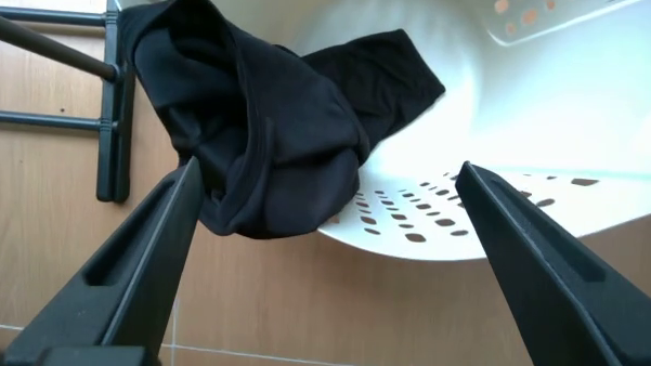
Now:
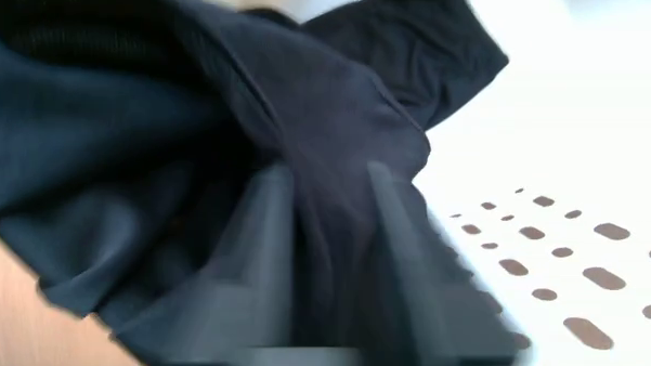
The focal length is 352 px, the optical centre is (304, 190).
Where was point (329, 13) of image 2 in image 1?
[319, 53]
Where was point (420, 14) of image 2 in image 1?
[382, 55]
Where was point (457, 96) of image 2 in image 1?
[408, 113]
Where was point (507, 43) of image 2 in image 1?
[445, 77]
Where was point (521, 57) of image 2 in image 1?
[455, 87]
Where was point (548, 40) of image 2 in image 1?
[473, 75]
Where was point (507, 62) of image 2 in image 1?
[444, 90]
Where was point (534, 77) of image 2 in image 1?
[464, 101]
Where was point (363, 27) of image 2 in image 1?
[342, 63]
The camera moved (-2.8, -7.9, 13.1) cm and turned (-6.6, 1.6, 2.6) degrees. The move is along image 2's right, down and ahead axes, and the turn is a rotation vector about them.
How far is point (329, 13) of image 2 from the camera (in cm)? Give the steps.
Match in image 1: (319, 53)
Lens distortion: small
With the camera's turn undone = (319, 53) rotated by (6.6, -1.6, -2.6) degrees = (302, 4)
Disparity in x = 302 − 329 = -27 px
Pixels from centre = 302 − 304 = -2 px
Depth = (focal length × move right − pixels from centre × move ahead) ÷ disparity = (352 × (-2.8) − (-2) × 13.1) ÷ (-27) = (-985.6 − (-26.2)) ÷ (-27) = -959.4 ÷ (-27) = 35.5 cm
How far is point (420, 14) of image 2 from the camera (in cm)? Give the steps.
Match in image 1: (382, 55)
Lens distortion: small
With the camera's turn undone = (382, 55) rotated by (6.6, -1.6, -2.6) degrees = (368, 4)
Disparity in x = 368 − 420 = -52 px
Pixels from centre = 368 − 304 = 64 px
Depth = (focal length × move right − pixels from centre × move ahead) ÷ disparity = (352 × (-2.8) − 64 × 13.1) ÷ (-52) = (-985.6 − 838.4) ÷ (-52) = -1824 ÷ (-52) = 35.1 cm
